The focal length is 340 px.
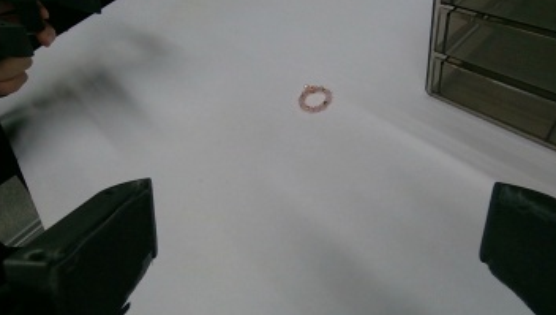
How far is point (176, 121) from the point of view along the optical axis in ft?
1.04

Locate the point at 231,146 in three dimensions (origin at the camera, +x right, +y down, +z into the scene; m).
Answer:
(-0.037, -0.009, 0.276)

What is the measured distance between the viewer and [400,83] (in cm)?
26.3

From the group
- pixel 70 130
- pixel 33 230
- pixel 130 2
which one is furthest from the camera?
pixel 33 230

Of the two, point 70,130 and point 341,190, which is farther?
point 70,130

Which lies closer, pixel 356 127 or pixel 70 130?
pixel 356 127

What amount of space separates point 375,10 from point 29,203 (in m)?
1.28

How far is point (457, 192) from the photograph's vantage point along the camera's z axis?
0.658 ft

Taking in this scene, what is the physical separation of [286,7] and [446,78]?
0.696ft

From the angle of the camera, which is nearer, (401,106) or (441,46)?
(441,46)

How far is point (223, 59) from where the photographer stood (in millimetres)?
351

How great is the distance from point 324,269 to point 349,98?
0.444ft

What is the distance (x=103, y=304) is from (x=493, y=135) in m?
0.23

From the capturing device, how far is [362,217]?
0.21 metres

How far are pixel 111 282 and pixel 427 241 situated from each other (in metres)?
0.17

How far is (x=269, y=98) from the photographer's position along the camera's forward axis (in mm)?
296

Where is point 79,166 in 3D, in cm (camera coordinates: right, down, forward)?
(-18.2, 0.9, 31.7)

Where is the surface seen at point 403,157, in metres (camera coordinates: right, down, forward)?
(0.083, 0.000, 0.225)

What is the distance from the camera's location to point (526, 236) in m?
0.07

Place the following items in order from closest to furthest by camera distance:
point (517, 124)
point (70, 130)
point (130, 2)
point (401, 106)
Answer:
1. point (517, 124)
2. point (401, 106)
3. point (70, 130)
4. point (130, 2)

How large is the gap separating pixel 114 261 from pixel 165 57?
0.36 metres

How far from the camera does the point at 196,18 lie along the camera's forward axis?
41.9 cm

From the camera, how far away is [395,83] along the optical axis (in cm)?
26.5
